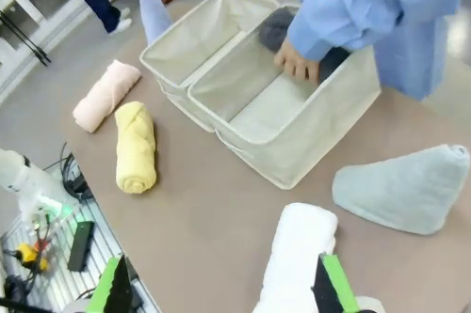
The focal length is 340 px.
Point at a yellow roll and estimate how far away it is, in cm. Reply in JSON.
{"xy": [135, 172], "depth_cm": 66.2}
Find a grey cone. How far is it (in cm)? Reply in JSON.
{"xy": [407, 193], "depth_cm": 37.7}
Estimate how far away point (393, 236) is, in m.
0.47
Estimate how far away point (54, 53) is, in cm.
389.6
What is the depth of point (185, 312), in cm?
55.2
